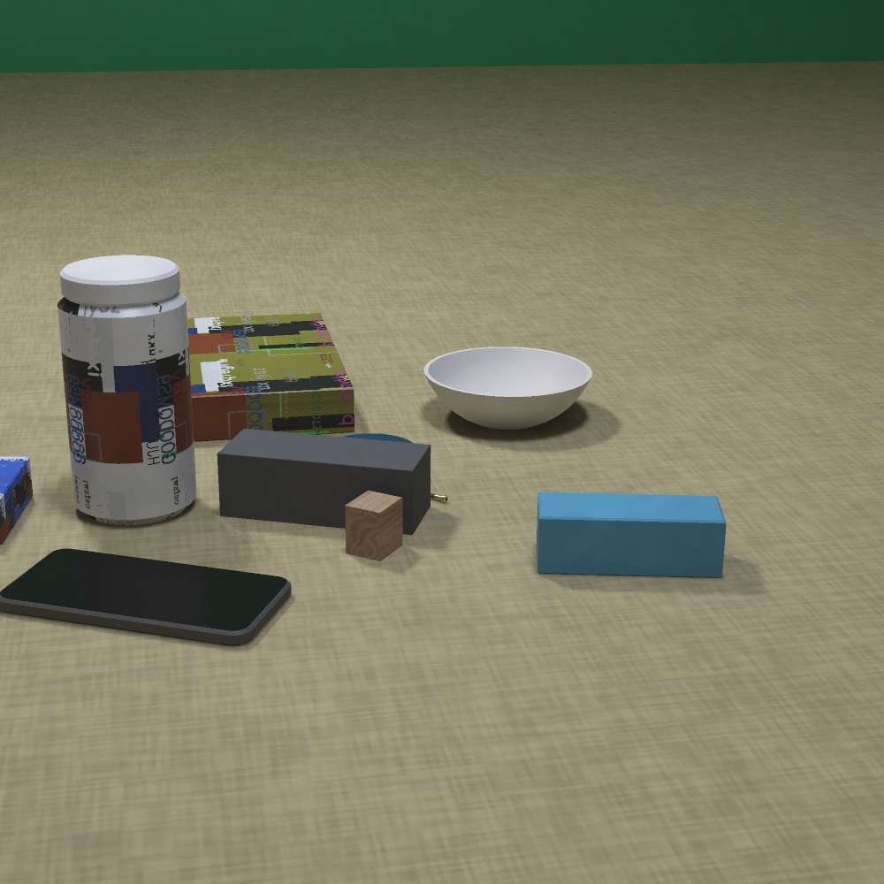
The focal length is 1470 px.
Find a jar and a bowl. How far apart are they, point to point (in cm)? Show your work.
Jar: at (127, 388), depth: about 83.1 cm
Bowl: at (507, 379), depth: about 109.0 cm
Difference across the image: about 22.7 cm
Depth difference = 109.0 - 83.1 = 25.9 cm
Straight-line distance = sqrt(difference across the image^2 + depth difference^2) = sqrt(22.7^2 + 25.9^2) = 34.4 cm
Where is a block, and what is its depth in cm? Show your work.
Location: (319, 476)
Edge pixels: (218, 472), (430, 490)
Size in pixels = sqrt((430 - 218)^2 + (490 - 472)^2) = 213 px
True size: about 12.5 cm
Depth = focal length * true size / size in pixels = 1470 * 12.5 / 213 = 86.3 cm
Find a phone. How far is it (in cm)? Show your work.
Location: (147, 596)
Edge pixels: (16, 579), (274, 613)
Size in pixels = sqrt((274 - 16)^2 + (613 - 579)^2) = 260 px
True size: about 14.3 cm
Depth = focal length * true size / size in pixels = 1470 * 14.3 / 260 = 80.8 cm
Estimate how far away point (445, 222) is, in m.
1.70
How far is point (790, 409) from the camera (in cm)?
107.3
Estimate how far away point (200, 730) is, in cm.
65.2
